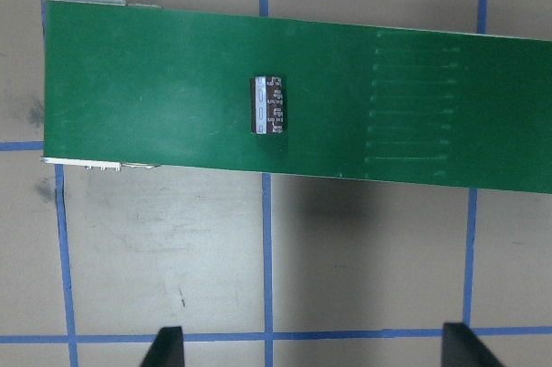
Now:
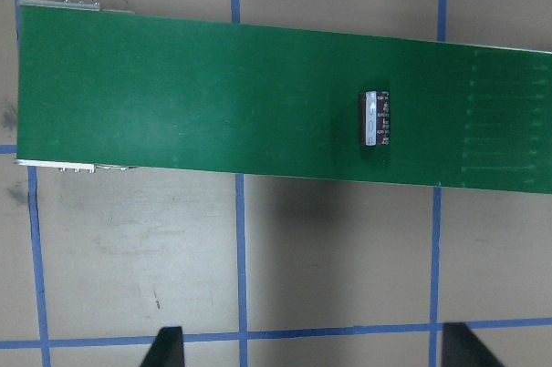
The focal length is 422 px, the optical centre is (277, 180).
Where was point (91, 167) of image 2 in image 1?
[117, 165]
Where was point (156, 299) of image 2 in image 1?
[181, 297]
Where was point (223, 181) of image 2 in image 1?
[250, 179]
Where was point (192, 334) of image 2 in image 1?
[216, 333]
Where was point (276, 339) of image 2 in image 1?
[301, 340]
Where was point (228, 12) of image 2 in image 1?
[256, 4]
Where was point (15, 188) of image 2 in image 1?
[42, 185]
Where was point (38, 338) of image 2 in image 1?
[66, 333]
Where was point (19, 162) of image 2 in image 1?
[45, 160]
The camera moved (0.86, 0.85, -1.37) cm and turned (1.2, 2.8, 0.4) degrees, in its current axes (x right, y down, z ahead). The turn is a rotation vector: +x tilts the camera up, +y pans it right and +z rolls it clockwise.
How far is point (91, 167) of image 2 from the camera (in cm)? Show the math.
In image 1: (117, 165)
Lens distortion: small
Without the rotation = (117, 165) rotated by (-1.2, -2.8, -0.4) degrees = (93, 175)
Shift in y = 175 - 167 = 8 px, too small to triangulate
Depth by eye ~ 42.6 cm
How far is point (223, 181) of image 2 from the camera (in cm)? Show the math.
In image 1: (250, 179)
Lens distortion: small
Without the rotation = (250, 179) rotated by (-1.2, -2.8, -0.4) degrees = (229, 188)
Shift in y = 188 - 181 = 7 px, too small to triangulate
Depth by eye ~ 50.8 cm
